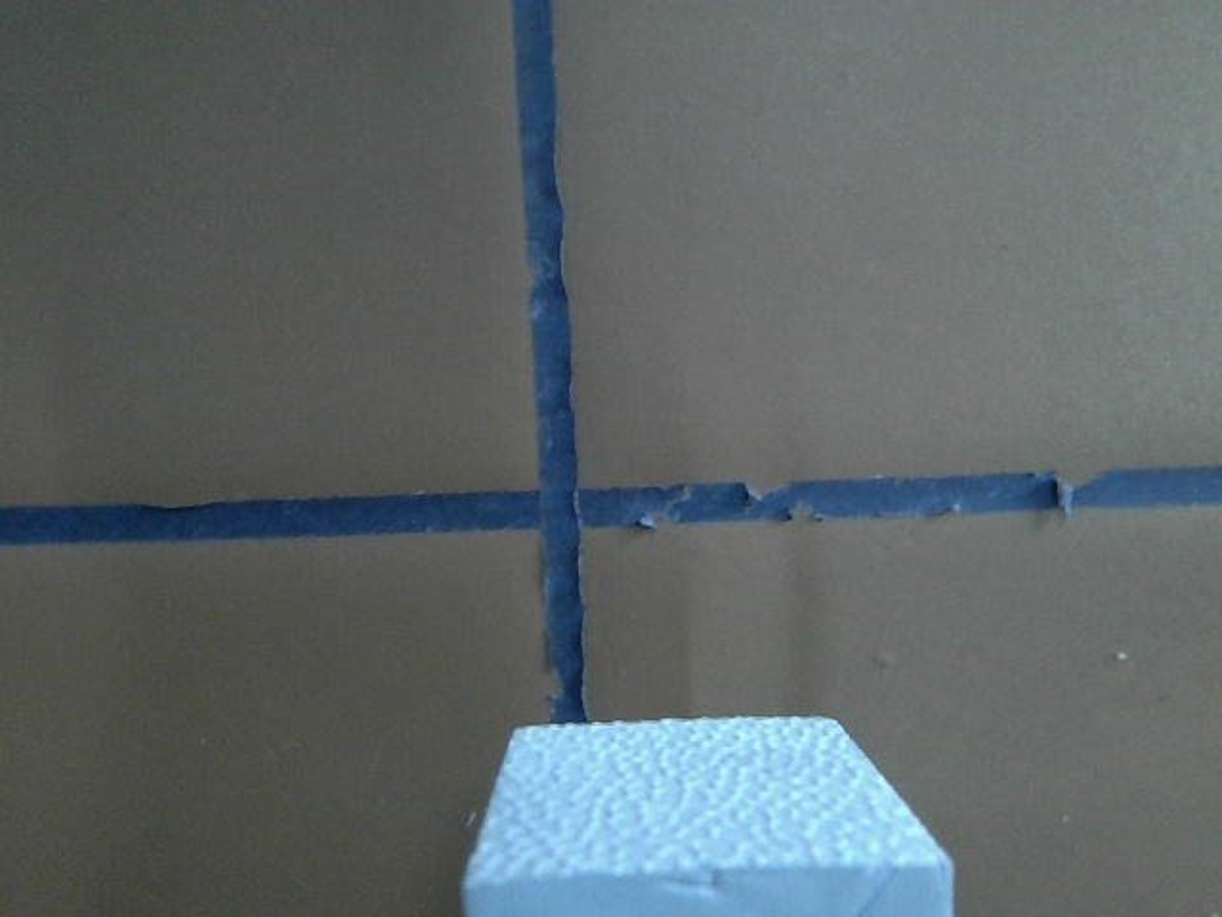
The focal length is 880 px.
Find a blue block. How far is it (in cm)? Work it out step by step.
Pixel: (669, 816)
Endpoints: (485, 817), (915, 817)
Size in the image = 915 - 485 = 430 px
Physical size ≈ 4.5 cm
Distance from the camera = focal length · physical size / size in the image = 880 · 4.5 / 430 = 9.2 cm
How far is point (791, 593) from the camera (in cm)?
22.2
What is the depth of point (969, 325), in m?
0.222
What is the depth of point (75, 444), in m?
0.222
